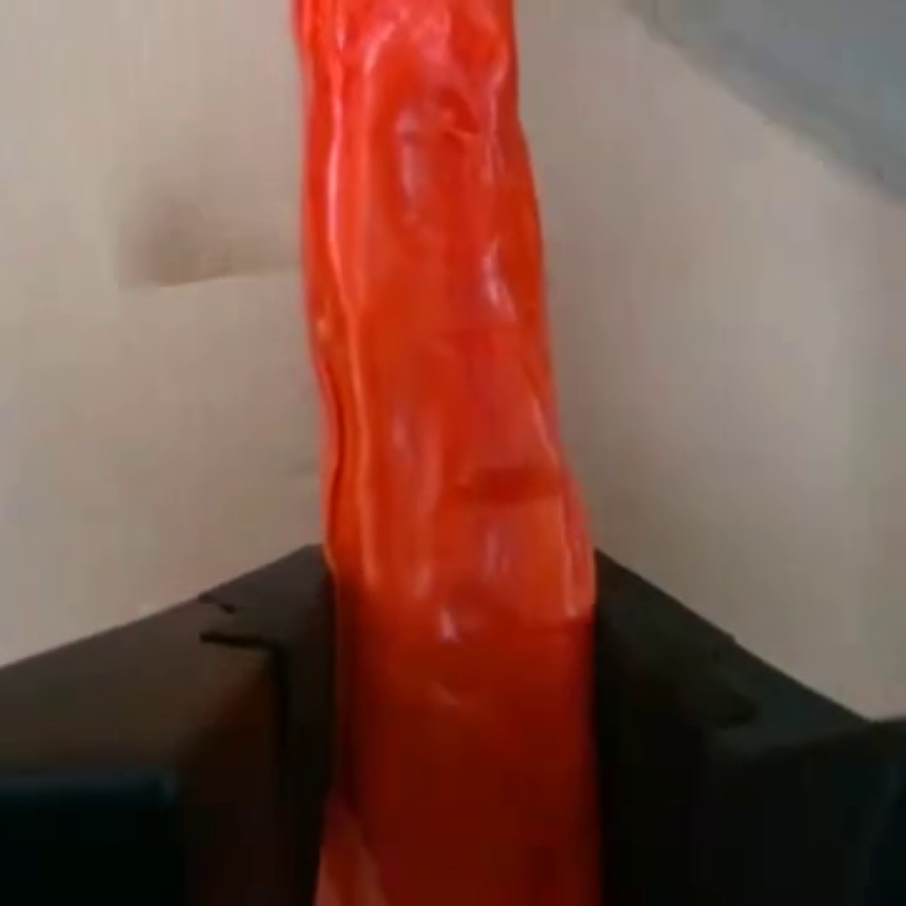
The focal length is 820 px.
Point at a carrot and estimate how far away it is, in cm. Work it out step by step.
Position in the image: (441, 378)
Edges: (324, 456), (563, 449)
Apparent size = sqrt((563 - 324)**2 + (456 - 449)**2) = 239 px
Physical size ~ 2.5 cm
Depth = focal length * physical size / apparent size = 820 * 2.5 / 239 = 8.6 cm
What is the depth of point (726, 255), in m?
0.10
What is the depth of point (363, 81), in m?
0.09
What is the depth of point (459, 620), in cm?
8.0
